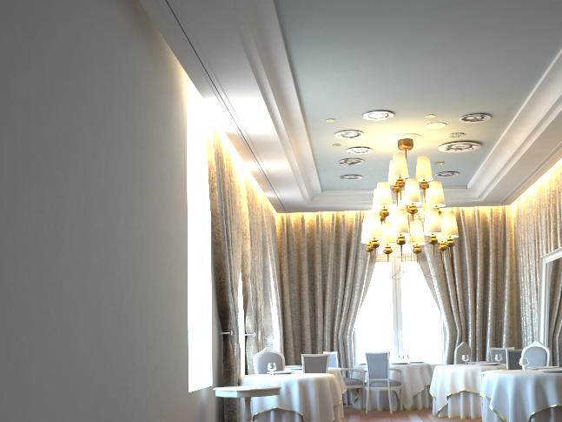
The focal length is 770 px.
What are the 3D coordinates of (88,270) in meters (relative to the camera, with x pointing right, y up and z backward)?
(-1.37, -0.42, -5.52)

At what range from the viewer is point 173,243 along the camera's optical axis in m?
8.09

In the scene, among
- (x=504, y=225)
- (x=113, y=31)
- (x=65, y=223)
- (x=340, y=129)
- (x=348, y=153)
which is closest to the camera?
(x=65, y=223)

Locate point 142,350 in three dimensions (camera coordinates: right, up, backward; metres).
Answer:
(-1.22, -1.22, -6.76)

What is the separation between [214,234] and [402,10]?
416cm

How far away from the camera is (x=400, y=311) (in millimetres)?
16407

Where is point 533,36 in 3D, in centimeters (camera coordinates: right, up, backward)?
(258, 177, -787)

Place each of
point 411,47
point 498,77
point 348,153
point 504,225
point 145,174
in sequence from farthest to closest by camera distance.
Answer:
point 504,225, point 348,153, point 498,77, point 411,47, point 145,174

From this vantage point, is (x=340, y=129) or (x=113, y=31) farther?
(x=340, y=129)

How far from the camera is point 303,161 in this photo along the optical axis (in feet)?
41.9

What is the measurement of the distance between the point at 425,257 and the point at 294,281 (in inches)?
112

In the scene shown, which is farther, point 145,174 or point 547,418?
point 547,418

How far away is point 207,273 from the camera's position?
1008 centimetres

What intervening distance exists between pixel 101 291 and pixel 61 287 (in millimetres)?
771

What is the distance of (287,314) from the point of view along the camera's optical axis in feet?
53.0

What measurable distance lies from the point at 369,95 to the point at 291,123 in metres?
1.35

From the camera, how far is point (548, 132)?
413 inches

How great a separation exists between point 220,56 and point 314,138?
418 cm

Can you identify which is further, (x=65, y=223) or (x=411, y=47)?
(x=411, y=47)

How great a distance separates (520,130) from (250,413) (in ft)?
18.3

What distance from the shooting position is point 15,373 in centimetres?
429

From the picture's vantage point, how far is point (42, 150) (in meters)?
4.82

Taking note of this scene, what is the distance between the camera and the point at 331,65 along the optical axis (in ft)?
28.3
